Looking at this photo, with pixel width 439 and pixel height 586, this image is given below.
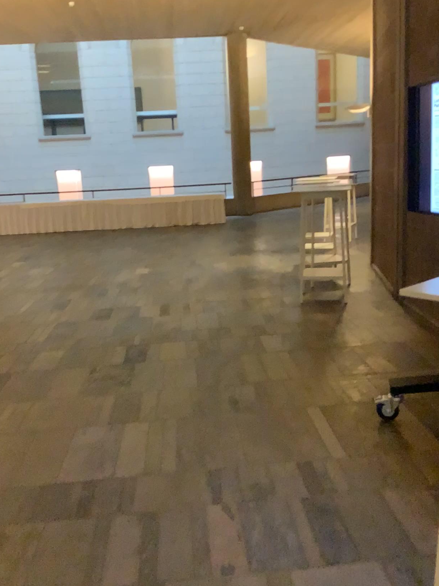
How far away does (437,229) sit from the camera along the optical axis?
4.72 metres

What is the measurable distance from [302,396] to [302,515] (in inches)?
48.7

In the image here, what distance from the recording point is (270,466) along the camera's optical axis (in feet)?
9.44

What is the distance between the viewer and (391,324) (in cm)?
500

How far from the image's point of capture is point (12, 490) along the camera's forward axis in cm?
278

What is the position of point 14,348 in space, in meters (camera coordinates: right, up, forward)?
(-1.74, -0.47, 4.85)

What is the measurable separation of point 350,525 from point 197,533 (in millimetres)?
634

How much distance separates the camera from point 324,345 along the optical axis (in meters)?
4.58

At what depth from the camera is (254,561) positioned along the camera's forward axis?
222cm

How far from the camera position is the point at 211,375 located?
4.11 metres

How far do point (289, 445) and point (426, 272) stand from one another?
250cm

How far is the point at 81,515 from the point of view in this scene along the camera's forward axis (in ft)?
8.44

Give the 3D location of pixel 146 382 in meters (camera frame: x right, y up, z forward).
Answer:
(-0.51, -0.63, 4.02)

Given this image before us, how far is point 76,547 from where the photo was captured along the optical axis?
2.36 metres

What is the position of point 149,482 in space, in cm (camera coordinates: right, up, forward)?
(-34, -92, 280)

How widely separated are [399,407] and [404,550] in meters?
1.19

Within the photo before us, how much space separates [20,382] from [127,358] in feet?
2.69
